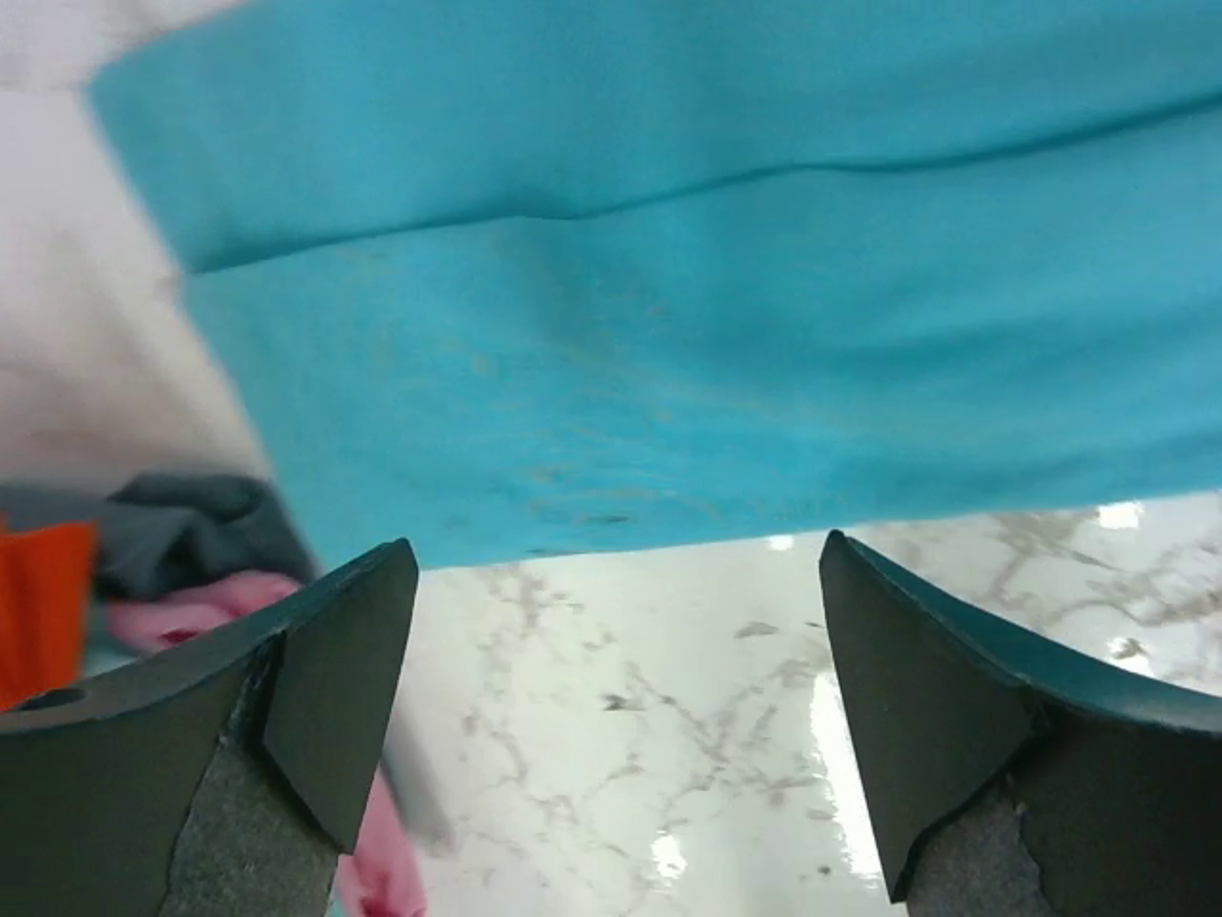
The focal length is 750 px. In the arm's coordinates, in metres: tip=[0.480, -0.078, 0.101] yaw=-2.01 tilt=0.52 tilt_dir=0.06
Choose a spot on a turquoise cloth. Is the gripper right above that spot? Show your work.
Turquoise cloth: pixel (566, 276)
Spot straight below the gripper: (689, 413)
Error right in the picture ≈ -0.035 m
Error up in the picture ≈ 0.039 m
Picture right, in the arm's axes = (cos(yaw), sin(yaw)) = (cos(-2.01), sin(-2.01)) = (-0.425, -0.905)
Picture up, in the arm's axes = (-sin(yaw), cos(yaw)) = (0.905, -0.425)
Move = error right × picture right + error up × picture up = -0.035 × (-0.425, -0.905) + 0.039 × (0.905, -0.425) = (0.050, 0.015) m
New position = tip + move = (0.480, -0.078) + (0.050, 0.015) = (0.530, -0.063) m
Length of the move = √(0.050² + 0.015²) = 0.052 m
Lined up (within 0.02 m)? 0.052 ≥ 0.02, so no
